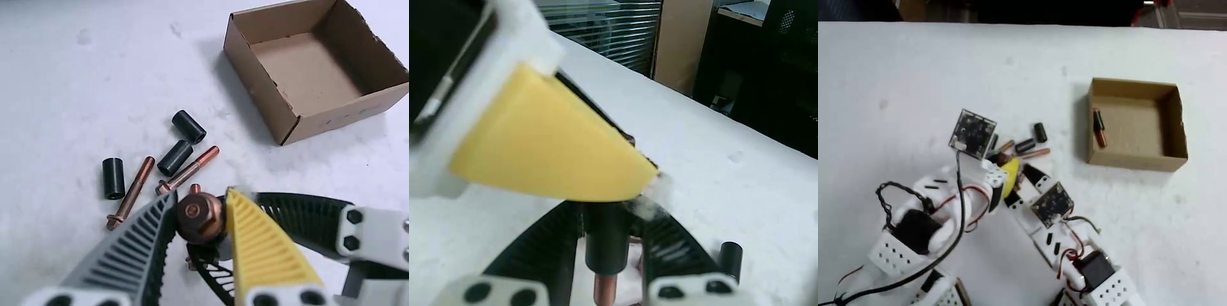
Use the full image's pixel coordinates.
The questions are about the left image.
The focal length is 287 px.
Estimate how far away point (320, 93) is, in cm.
33.7
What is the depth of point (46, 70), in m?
0.310
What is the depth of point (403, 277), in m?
0.102
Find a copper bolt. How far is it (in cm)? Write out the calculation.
Position in the image: (199, 219)
Opposite edges: (199, 193), (201, 244)
Apparent span = √((201 − 199)² + (244 − 193)²) = 51 px
Physical span ≈ 2.1 cm
Depth = focal length × physical span / apparent span = 287 × 2.1 / 51 = 11.8 cm
